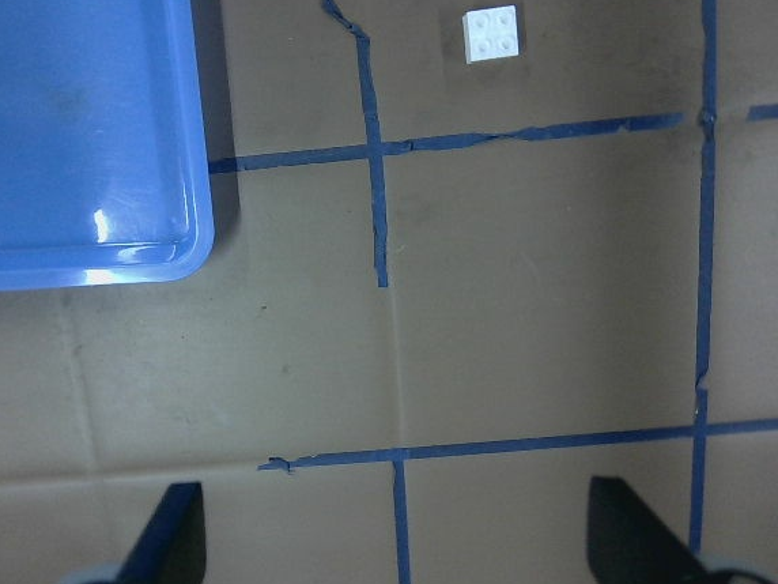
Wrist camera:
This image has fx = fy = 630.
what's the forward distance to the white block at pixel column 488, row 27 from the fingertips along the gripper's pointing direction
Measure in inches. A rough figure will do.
11 in
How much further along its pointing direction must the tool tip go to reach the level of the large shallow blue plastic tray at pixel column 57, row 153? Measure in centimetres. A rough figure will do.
31 cm
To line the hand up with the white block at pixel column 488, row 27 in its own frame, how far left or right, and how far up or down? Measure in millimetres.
83 mm to the right and 192 mm up
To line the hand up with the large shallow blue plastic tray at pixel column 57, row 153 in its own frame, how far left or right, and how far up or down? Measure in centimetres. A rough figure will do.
22 cm to the left and 11 cm up
